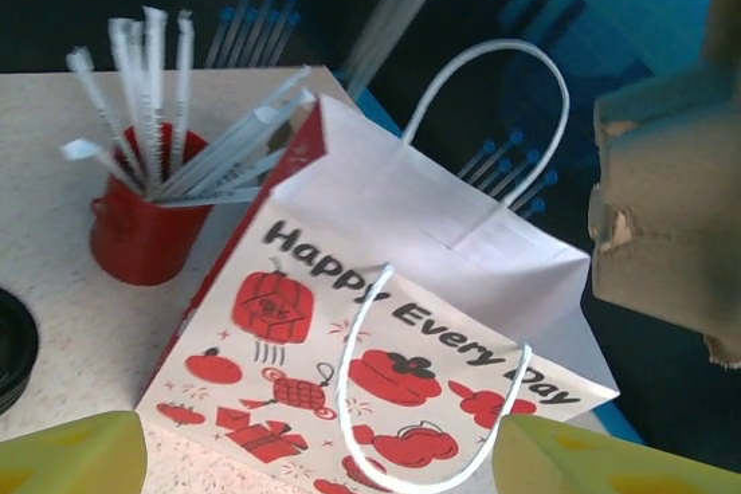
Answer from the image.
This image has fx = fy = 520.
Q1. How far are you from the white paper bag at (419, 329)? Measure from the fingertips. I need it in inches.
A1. 7.1

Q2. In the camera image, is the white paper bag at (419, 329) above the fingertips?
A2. yes

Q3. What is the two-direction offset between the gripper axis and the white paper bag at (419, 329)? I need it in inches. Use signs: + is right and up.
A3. 2.0, -3.4

